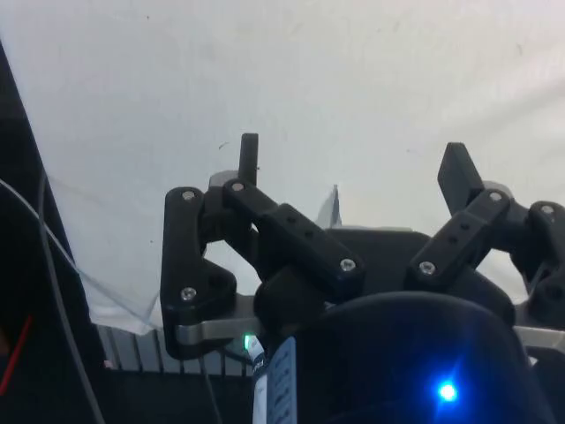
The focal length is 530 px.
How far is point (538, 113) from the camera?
61.5 centimetres

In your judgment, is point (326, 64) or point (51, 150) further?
point (51, 150)

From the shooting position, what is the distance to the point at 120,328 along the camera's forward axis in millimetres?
992

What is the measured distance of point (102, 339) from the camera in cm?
103.8

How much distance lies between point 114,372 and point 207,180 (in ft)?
2.02

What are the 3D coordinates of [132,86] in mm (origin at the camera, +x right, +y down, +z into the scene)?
(-171, -153, 611)

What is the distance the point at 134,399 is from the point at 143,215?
0.54 metres

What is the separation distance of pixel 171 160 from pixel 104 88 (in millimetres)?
120

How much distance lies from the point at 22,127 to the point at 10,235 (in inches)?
13.97

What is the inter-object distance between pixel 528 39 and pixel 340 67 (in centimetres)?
19.1

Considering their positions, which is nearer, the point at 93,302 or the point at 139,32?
the point at 139,32

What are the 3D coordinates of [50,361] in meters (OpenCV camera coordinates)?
(-0.514, 0.309, 1.193)

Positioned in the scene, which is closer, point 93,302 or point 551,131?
point 551,131

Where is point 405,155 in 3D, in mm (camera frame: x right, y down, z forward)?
(150, -82, 664)

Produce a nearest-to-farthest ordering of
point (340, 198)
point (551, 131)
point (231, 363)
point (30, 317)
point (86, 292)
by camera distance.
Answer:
point (551, 131), point (340, 198), point (86, 292), point (231, 363), point (30, 317)

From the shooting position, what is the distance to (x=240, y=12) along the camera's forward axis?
21.36 inches

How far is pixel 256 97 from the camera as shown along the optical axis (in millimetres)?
614

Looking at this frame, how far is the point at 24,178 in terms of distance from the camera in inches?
29.09

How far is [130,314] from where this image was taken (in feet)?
3.13

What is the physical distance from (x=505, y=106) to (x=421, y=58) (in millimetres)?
119

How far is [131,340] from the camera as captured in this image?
1.04 metres

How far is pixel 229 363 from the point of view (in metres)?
1.08

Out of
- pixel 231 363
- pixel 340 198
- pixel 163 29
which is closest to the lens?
pixel 163 29
